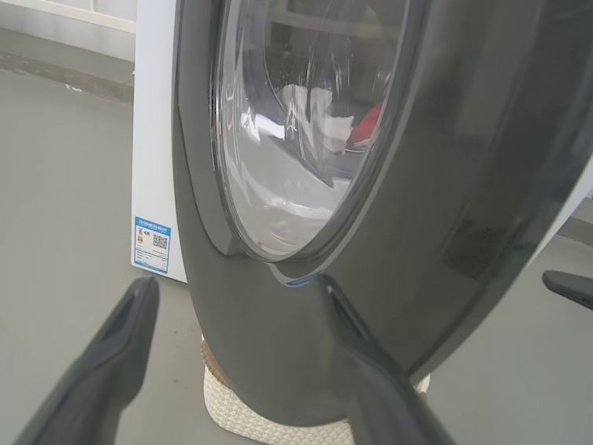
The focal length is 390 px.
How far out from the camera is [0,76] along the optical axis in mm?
1163

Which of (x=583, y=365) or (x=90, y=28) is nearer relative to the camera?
(x=583, y=365)

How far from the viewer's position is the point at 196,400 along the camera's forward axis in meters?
0.53

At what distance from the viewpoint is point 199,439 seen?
0.49 metres

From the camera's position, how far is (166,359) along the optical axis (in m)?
0.57

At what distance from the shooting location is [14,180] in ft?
2.59

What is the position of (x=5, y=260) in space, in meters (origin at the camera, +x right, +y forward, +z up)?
(-0.534, 0.622, -0.067)

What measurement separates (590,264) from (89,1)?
5.728 ft

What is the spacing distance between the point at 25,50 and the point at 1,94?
20.6 centimetres

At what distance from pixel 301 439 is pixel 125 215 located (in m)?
0.59

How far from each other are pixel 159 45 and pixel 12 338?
482mm

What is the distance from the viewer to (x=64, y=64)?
1.16 meters

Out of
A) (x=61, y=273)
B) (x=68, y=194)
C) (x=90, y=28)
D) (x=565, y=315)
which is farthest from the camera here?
(x=90, y=28)

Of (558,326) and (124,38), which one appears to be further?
(124,38)

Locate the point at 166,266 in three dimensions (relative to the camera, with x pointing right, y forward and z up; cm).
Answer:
(-23.6, 66.8, -8.0)

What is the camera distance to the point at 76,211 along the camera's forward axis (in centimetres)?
77.3

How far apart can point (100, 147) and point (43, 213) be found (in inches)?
11.93

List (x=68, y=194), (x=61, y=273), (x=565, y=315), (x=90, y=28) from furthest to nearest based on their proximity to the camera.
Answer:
1. (x=90, y=28)
2. (x=565, y=315)
3. (x=68, y=194)
4. (x=61, y=273)

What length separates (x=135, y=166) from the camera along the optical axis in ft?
1.88

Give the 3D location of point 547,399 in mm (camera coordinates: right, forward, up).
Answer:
(462, 749, -329)

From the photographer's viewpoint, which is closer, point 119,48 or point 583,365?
point 583,365

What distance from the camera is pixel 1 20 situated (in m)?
1.24

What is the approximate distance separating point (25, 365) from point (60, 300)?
0.13 m
